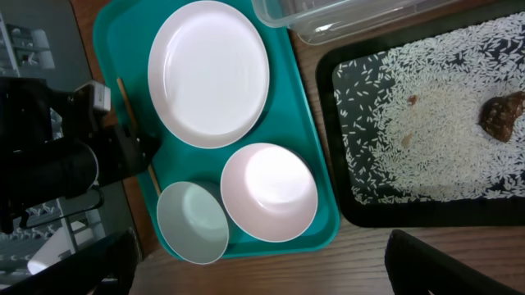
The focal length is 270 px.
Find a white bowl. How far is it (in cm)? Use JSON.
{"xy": [268, 189], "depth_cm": 35.1}
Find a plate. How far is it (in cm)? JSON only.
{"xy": [208, 68], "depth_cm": 35.5}
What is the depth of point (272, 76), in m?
0.326
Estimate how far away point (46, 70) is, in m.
0.400
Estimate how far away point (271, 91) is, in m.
0.330
